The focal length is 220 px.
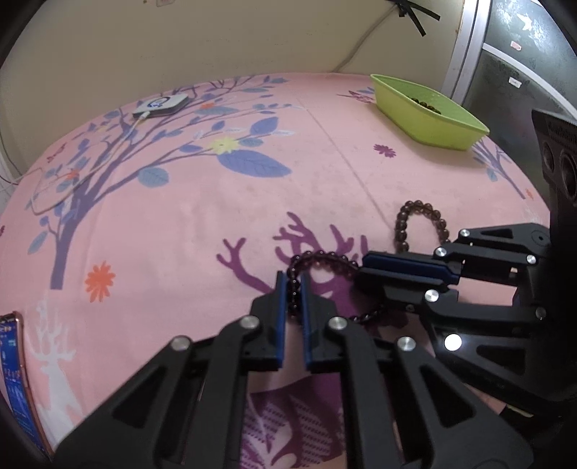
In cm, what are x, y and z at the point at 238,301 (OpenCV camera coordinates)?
(-3.0, 4.1, 11.8)

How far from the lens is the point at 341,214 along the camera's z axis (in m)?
0.16

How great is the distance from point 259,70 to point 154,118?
23.6 centimetres

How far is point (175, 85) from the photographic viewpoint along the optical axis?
0.33 metres

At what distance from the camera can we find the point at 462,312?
6.9cm

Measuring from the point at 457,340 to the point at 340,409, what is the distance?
0.07 meters

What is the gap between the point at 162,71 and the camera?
0.29 metres

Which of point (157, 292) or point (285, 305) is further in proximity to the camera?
point (157, 292)

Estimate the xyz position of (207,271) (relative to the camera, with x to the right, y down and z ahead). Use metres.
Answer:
(-0.051, 0.026, 0.127)

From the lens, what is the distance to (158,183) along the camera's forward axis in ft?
0.56

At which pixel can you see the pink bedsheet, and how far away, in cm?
(216, 202), 16.1 cm

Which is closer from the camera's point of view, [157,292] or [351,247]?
[157,292]

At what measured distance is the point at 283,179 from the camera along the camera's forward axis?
0.18 meters

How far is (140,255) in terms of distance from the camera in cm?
12.9

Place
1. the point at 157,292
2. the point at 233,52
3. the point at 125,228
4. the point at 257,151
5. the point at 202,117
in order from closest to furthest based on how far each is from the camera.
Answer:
the point at 157,292, the point at 125,228, the point at 257,151, the point at 202,117, the point at 233,52

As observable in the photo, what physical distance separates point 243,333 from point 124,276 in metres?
0.11

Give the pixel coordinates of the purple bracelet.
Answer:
[325,258]

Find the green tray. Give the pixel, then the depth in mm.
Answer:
[426, 115], 203 mm

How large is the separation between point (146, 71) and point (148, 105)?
0.339 ft

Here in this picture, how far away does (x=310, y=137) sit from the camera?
22.5cm
